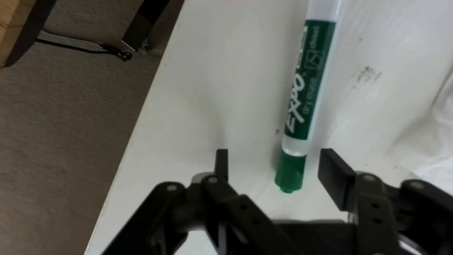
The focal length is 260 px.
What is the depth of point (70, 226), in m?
1.526
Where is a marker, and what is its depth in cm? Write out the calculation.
Location: (308, 89)
Edge pixels: (291, 91), (320, 98)
Size in pixels = √((320 − 291)² + (98 − 91)²) = 30 px
Physical size ≈ 1.6 cm
Distance from the camera = focal length × physical size ÷ size in pixels = 260 × 1.6 ÷ 30 = 13.9 cm
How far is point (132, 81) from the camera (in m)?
1.205
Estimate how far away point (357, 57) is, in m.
0.153
